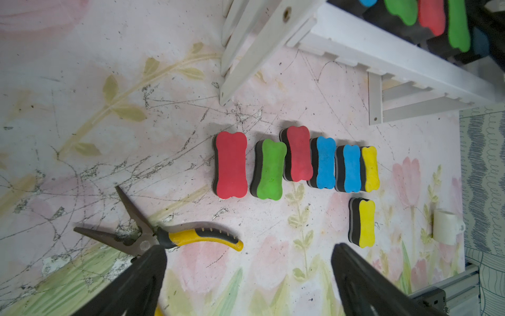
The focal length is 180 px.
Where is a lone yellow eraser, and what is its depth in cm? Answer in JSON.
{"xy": [366, 223], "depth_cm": 29.0}
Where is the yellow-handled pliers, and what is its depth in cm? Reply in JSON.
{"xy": [201, 236], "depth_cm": 19.2}
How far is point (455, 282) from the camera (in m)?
0.427
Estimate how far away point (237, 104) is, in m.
0.231
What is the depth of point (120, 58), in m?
0.181
